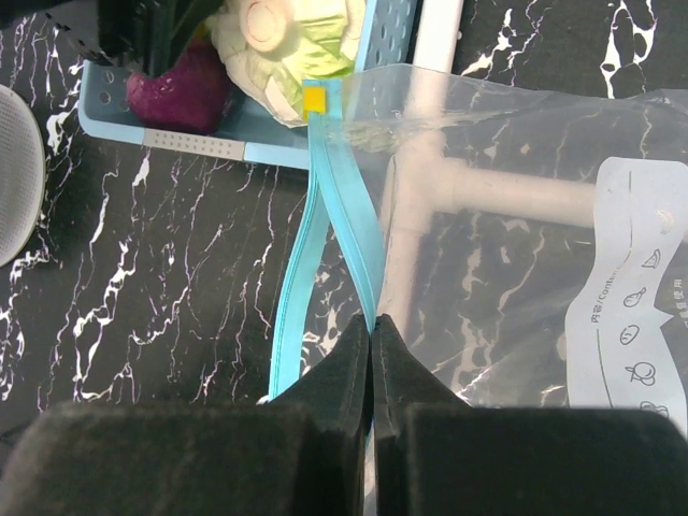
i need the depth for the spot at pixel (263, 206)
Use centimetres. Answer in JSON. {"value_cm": 37.0}
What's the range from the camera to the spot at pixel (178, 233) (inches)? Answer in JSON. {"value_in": 16.0}
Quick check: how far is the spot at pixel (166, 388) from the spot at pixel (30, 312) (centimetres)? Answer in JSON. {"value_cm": 18.8}
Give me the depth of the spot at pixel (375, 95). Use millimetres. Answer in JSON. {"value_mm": 304}
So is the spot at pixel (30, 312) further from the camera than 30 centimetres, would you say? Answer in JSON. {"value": true}
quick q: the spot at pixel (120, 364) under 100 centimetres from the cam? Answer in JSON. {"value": true}
